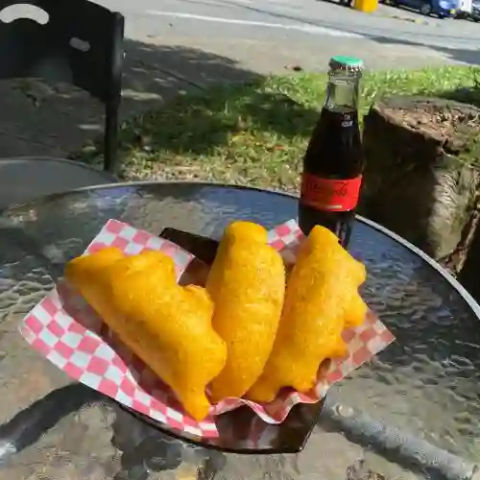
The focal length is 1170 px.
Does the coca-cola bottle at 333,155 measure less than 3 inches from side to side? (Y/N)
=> Y
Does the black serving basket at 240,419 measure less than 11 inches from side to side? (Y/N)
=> Y
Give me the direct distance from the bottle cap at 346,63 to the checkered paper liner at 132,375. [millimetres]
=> 338 millimetres
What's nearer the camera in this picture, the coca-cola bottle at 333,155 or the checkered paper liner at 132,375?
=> the checkered paper liner
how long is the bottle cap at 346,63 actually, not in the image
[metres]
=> 0.030 metres
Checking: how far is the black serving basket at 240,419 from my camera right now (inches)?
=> 35.9 inches
